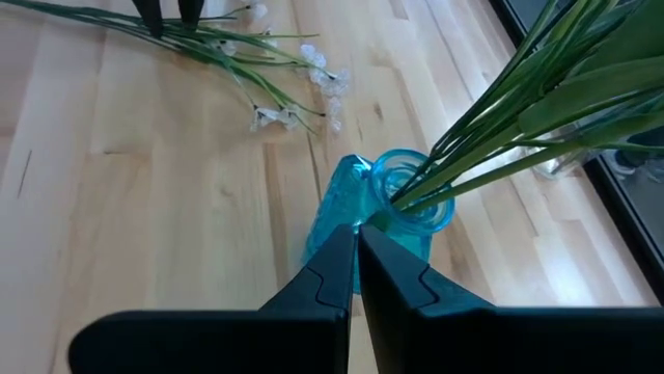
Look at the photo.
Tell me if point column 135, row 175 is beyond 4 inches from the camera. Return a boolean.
true

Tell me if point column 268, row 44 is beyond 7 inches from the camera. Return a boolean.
true

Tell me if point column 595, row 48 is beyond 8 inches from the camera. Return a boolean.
false

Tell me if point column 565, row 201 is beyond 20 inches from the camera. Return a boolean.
false

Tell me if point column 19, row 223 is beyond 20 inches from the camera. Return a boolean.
false

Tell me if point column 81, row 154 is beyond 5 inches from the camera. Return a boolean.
true

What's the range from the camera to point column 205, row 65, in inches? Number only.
12.5

